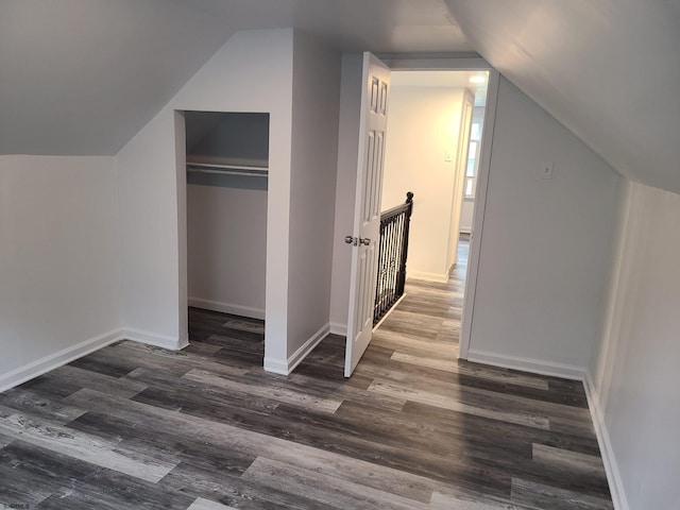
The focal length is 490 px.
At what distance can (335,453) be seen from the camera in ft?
7.91

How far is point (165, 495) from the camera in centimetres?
208

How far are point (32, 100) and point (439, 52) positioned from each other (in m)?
2.45

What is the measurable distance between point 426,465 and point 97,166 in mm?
2741

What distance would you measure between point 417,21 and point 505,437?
225cm

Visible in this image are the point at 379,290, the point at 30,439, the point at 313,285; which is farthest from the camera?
the point at 379,290

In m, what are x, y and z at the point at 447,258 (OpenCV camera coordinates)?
(1.24, 0.04, 5.61)

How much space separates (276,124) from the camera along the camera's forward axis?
2.91 m

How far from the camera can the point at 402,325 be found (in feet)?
13.7

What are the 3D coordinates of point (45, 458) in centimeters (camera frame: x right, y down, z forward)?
(-137, 95, 227)

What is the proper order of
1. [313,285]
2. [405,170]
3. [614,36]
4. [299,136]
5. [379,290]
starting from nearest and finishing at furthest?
[614,36] < [299,136] < [313,285] < [379,290] < [405,170]

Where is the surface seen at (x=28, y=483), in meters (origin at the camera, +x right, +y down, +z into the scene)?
(-1.35, 0.99, 2.10)

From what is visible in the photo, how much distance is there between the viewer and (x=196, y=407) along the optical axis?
276cm

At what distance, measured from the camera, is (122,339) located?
3.59 m

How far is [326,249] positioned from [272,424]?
4.78 ft

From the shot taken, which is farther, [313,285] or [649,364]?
[313,285]

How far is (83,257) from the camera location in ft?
10.6

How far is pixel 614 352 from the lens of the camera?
256 centimetres

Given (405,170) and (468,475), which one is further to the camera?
(405,170)

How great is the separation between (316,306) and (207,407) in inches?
45.0

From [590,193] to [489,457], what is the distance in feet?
5.76

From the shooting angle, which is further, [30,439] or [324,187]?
[324,187]

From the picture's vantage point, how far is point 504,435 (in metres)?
2.63
